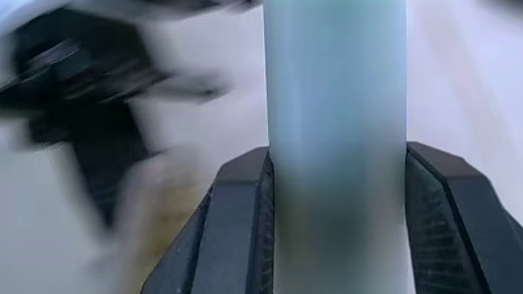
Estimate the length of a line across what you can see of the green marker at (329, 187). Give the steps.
True span ≈ 2.3 cm
Edge pixels: (277, 187), (402, 187)
Span in pixels = 402 − 277 = 125 px
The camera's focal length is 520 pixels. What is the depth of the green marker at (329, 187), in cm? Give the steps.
Distance = focal length × true span / span in pixels = 520 × 2.3 / 125 = 9.6 cm
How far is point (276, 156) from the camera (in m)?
0.094
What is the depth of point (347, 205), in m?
0.092
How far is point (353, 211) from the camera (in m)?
0.092
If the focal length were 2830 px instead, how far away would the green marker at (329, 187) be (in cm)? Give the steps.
Distance = focal length × true span / span in pixels = 2830 × 2.3 / 125 = 52.1 cm
